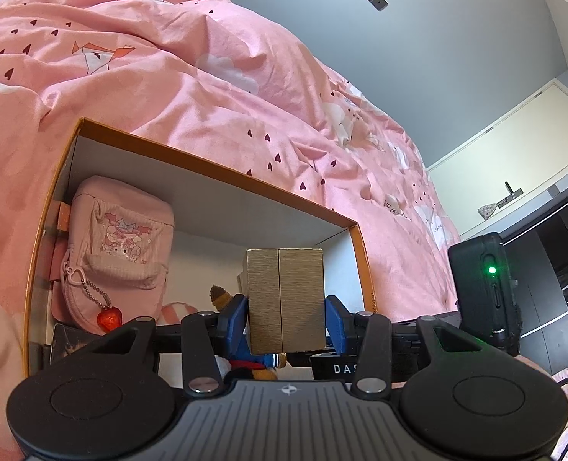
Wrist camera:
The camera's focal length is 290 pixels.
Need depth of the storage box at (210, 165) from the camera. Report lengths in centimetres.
about 20.9 centimeters
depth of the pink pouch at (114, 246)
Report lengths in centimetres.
about 18.2 centimeters
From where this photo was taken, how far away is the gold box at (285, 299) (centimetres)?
about 14.8 centimeters
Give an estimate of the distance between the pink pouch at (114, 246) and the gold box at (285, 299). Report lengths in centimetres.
about 13.0 centimeters
